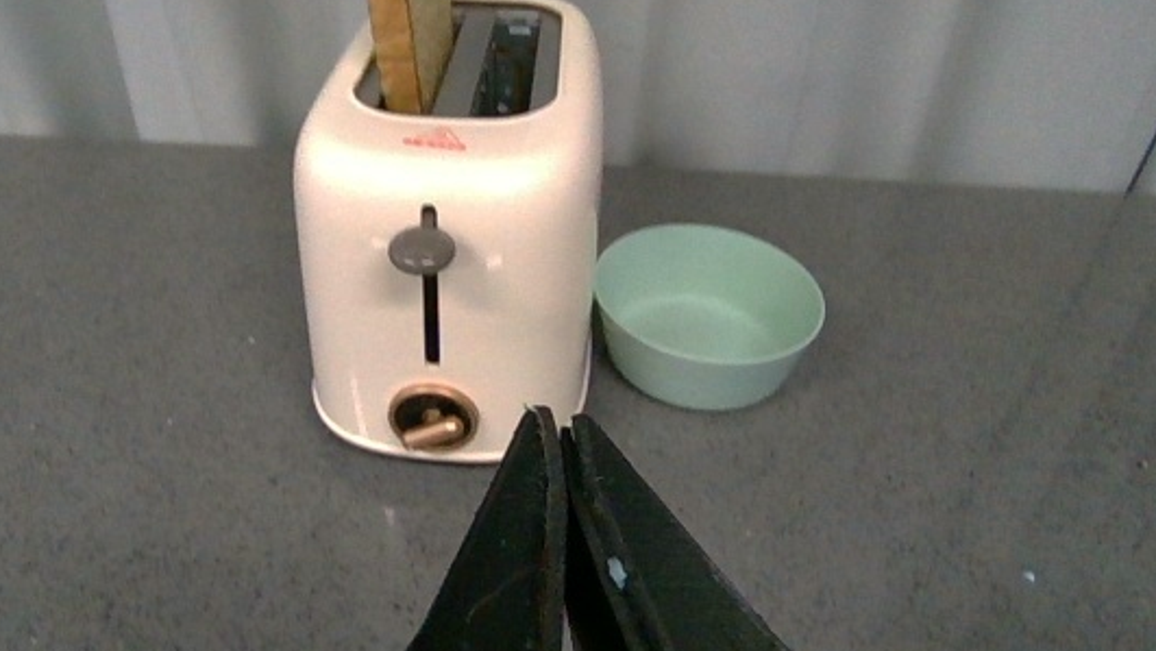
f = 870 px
Query: What's the minimum gripper opening that fits around the cream toaster? Roughly is fine. Tell me briefly.
Result: Something like 12 cm.
Query: real length of the cream toaster? Roughly is fine. Answer in a sentence.
Result: It's 18 cm long.
